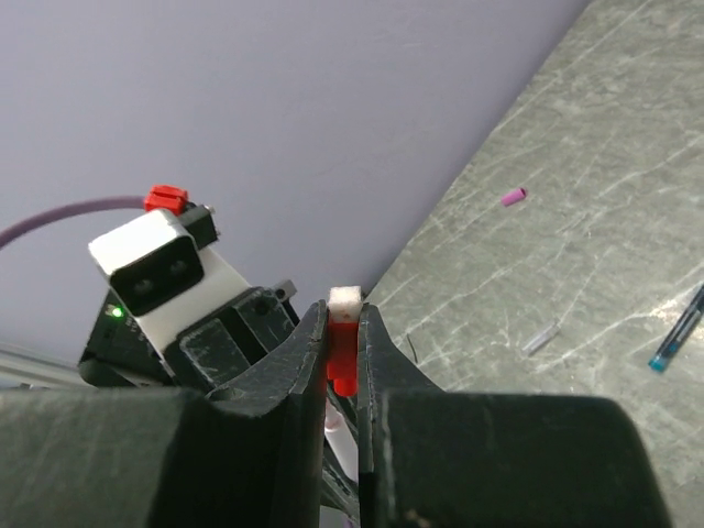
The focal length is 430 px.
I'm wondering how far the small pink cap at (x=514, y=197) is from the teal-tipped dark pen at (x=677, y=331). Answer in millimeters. 256 millimeters.
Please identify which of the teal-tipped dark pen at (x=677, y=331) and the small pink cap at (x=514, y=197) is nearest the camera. The teal-tipped dark pen.
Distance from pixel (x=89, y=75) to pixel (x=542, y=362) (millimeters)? 583 millimeters.
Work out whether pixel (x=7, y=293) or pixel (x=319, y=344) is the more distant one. Pixel (x=7, y=293).
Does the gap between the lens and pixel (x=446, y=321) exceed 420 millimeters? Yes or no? Yes.
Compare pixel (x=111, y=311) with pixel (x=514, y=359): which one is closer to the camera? Pixel (x=111, y=311).
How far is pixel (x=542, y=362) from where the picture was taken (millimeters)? 442 millimeters.
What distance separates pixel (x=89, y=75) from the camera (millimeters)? 479 millimeters.
